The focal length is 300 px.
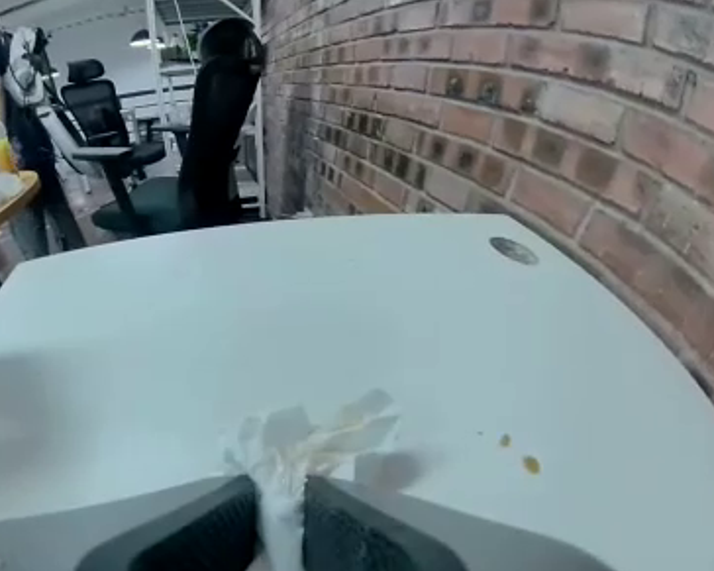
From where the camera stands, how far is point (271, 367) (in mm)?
146

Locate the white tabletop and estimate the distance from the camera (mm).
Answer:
(236, 307), 178 mm

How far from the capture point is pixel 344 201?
932mm

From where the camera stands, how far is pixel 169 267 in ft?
0.66

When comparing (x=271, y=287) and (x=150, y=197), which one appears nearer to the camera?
(x=271, y=287)

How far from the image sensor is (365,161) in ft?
2.59

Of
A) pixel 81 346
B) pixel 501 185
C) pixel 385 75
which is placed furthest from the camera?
pixel 385 75

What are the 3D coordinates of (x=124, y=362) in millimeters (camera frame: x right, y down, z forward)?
(-125, 39, 125)

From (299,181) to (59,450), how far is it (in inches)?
52.89

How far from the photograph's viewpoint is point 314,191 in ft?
3.76

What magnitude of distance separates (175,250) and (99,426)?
0.546 ft

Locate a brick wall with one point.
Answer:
[593, 71]

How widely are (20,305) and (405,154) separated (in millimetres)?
683

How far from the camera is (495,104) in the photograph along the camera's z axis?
0.43 metres

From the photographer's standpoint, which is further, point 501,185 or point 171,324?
point 501,185

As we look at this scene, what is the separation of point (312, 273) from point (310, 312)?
1.80 inches

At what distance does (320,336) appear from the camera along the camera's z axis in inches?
6.75

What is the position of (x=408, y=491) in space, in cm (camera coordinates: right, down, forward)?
(2.6, 8.4, 10.8)

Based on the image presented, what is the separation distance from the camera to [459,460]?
0.409 ft

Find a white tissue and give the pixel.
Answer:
(306, 436)
